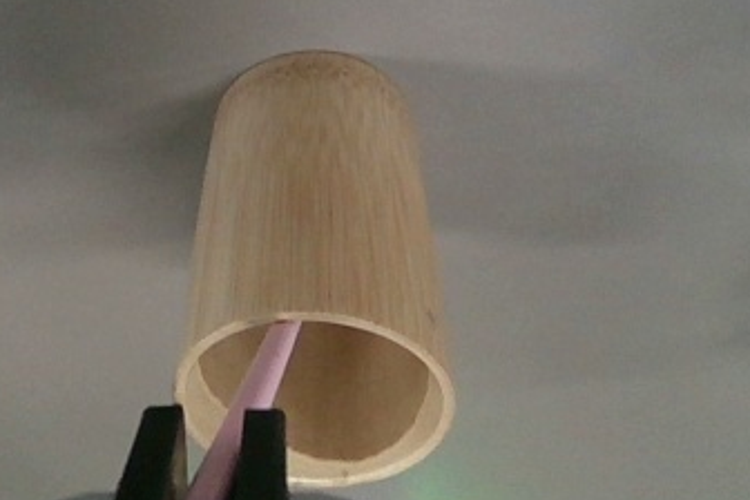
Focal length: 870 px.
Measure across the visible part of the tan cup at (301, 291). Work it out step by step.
True size: about 14.8 cm
Edge pixels: (271, 61), (327, 486)
Size in the image = sqrt((327 - 271)^2 + (486 - 61)^2) = 429 px
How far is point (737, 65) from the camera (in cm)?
31.6
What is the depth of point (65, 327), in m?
0.42
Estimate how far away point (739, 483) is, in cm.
49.0
